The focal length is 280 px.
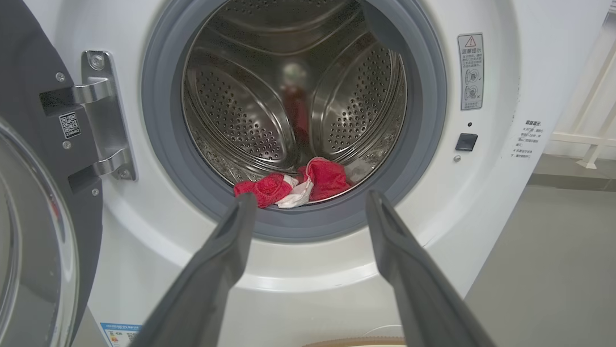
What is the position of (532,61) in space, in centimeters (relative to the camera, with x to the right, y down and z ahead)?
(23.5, -11.8, 27.7)

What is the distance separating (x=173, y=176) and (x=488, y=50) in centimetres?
38.4

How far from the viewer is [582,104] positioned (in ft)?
4.405

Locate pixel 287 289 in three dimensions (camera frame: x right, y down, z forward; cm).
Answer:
(-3.1, 17.7, 41.5)

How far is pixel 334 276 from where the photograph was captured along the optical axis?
424 mm

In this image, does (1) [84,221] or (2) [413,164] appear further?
(2) [413,164]

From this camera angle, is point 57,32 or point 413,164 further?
point 413,164

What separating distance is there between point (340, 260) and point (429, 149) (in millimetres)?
206

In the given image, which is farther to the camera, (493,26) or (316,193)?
(316,193)

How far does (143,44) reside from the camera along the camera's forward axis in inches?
10.51

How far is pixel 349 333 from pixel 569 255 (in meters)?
0.937

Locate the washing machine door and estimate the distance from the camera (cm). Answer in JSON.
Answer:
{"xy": [3, 230], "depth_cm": 19.0}

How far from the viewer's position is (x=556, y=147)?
1.544m

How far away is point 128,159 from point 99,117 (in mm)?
53

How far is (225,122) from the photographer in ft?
2.270

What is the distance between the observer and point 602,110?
1340mm

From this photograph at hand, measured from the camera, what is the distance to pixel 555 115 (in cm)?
30.8

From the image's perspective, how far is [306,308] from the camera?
43.6 cm
